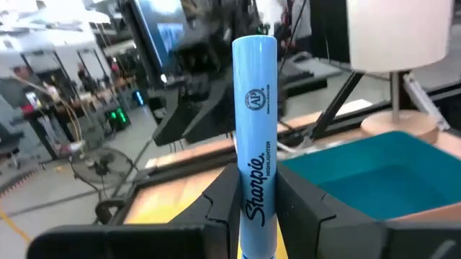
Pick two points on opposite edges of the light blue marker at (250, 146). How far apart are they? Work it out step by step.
Actual span ~ 1.6 cm
Endpoints: (236, 147), (276, 146)
Span in pixels = sqrt((276 - 236)**2 + (147 - 146)**2) = 40 px
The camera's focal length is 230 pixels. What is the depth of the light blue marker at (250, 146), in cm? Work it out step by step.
Depth = focal length * actual span / span in pixels = 230 * 1.6 / 40 = 9.2 cm
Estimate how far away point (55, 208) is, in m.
2.467
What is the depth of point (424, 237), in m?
0.035
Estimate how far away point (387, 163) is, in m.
0.434
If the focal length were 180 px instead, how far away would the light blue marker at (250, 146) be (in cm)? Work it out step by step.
Depth = focal length * actual span / span in pixels = 180 * 1.6 / 40 = 7.2 cm
